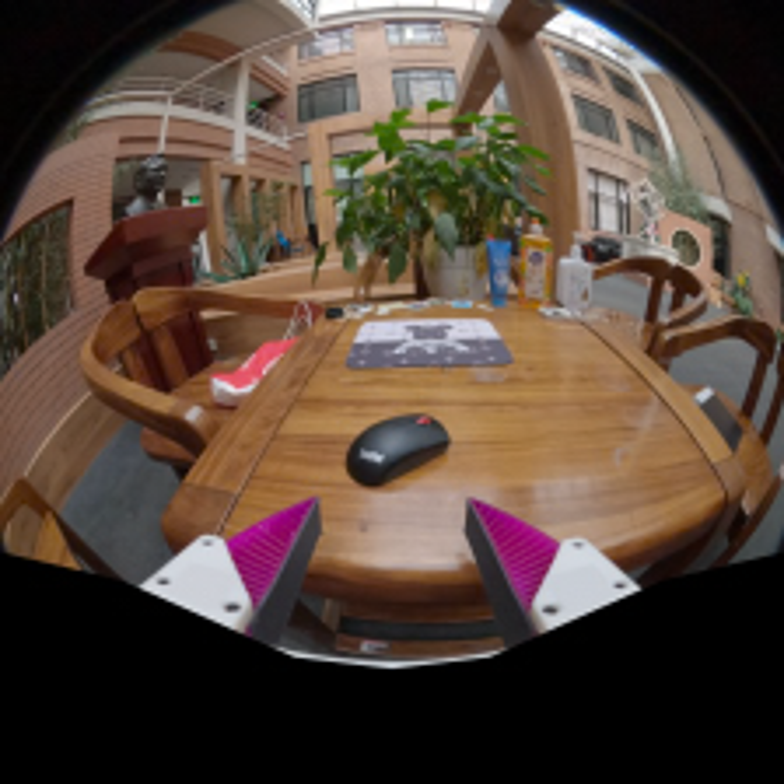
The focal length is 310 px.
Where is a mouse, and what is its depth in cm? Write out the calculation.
Pixel: (397, 446)
Edges: (347, 470), (438, 424)
Apparent size = sqrt((438 - 347)^2 + (470 - 424)^2) = 102 px
Actual size: about 9.3 cm
Distance = focal length * actual size / apparent size = 310 * 9.3 / 102 = 28.3 cm
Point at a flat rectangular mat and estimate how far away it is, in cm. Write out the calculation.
Pixel: (425, 344)
Edges: (355, 342), (502, 342)
Apparent size = 502 - 355 = 147 px
Actual size: about 25.2 cm
Distance = focal length * actual size / apparent size = 310 * 25.2 / 147 = 53.1 cm
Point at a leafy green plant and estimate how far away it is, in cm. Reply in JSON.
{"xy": [428, 183], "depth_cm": 91.0}
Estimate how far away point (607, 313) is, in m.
1.212
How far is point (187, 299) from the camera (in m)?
0.891
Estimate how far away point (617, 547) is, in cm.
16.0
